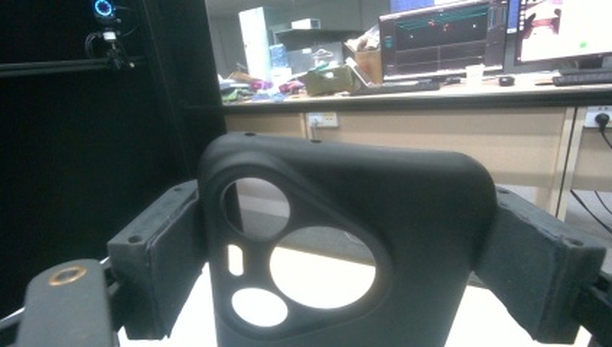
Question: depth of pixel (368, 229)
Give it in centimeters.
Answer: 8.1 cm

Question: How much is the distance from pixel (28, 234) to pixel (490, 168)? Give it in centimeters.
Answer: 183.6 cm

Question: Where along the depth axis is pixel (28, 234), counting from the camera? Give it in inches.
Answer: 41.3 in

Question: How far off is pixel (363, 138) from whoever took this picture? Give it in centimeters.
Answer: 164.8 cm

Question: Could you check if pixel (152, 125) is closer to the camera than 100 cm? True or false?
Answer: False

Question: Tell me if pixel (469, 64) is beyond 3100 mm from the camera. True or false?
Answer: False

